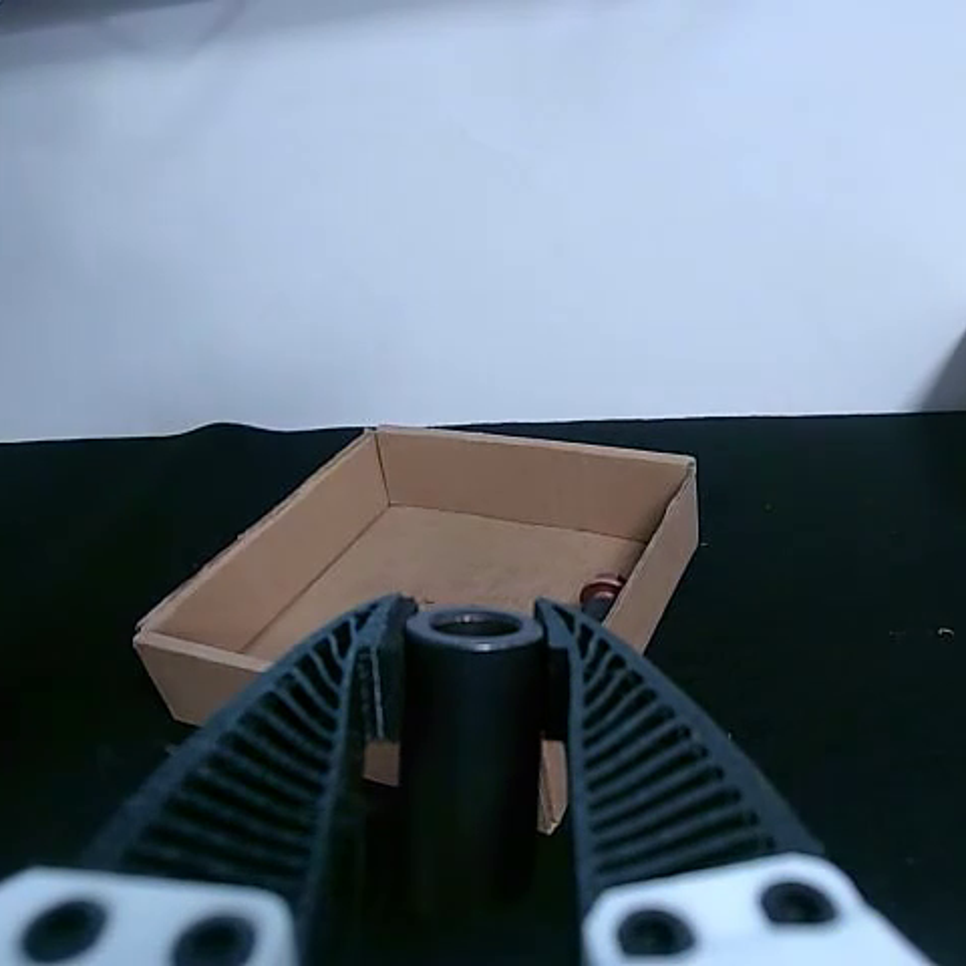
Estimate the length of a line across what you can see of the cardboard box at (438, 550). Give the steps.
True span ≈ 20.3 cm
Edges: (172, 594), (696, 509)
Apparent span = √((696 - 172)² + (594 - 509)²) = 531 px
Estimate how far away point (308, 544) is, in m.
0.393
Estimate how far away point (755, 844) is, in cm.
8.5
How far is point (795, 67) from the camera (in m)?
0.392
